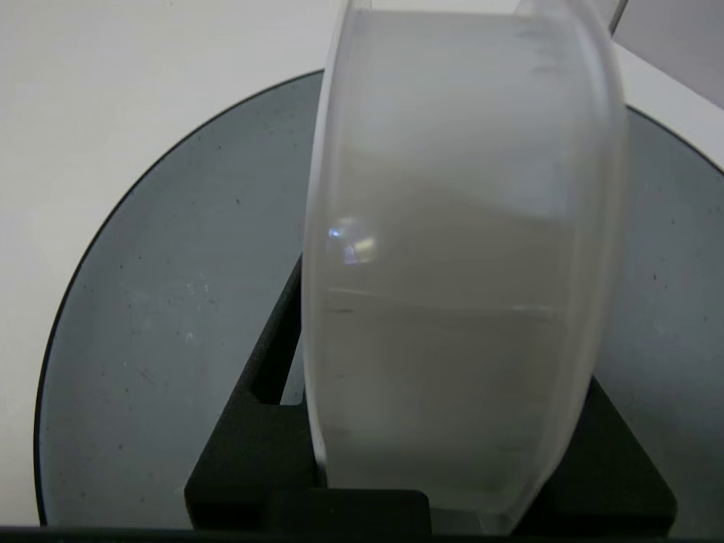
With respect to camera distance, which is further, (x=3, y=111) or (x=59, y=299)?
(x=3, y=111)

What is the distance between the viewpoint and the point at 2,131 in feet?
0.758

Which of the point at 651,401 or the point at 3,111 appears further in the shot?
the point at 3,111

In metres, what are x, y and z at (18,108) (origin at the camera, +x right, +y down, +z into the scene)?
(-0.169, -0.080, 0.239)

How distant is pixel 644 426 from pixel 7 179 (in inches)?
10.77

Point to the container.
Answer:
(460, 250)

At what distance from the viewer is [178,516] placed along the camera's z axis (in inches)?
5.52

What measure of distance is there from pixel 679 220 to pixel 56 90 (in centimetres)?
29.1

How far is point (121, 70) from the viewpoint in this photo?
25.5 centimetres

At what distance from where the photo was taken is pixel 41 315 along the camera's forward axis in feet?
0.612

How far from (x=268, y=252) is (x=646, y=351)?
0.139m

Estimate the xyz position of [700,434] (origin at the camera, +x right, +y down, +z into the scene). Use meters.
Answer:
(0.109, 0.052, 0.156)

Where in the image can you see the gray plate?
[157, 317]

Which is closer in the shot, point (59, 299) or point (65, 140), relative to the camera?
point (59, 299)

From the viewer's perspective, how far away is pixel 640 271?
0.183 meters

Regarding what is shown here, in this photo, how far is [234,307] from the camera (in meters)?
0.176

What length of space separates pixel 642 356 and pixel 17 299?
0.232 m

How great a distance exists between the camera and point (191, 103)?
0.800 ft

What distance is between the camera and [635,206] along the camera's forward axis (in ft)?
0.633
